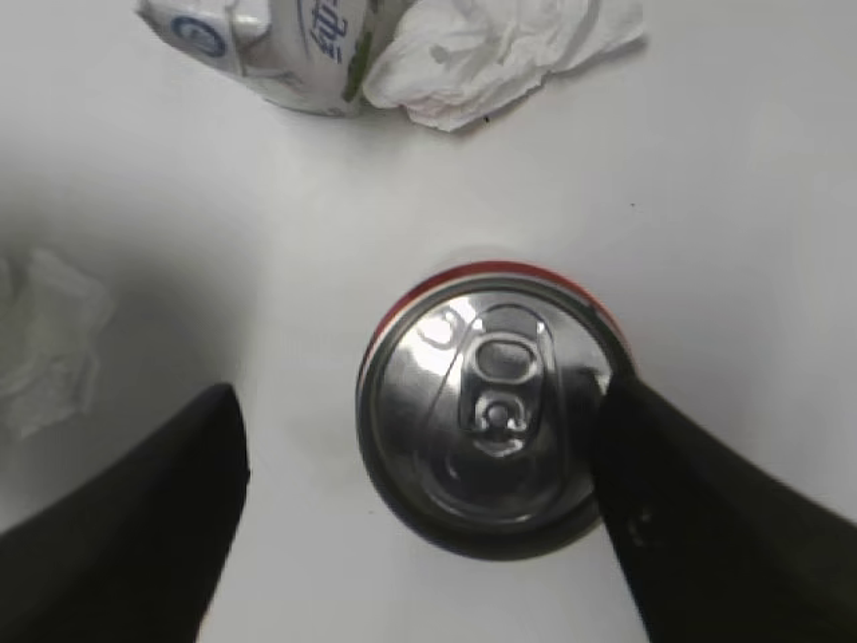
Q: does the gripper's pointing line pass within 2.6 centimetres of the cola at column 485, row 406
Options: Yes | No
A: Yes
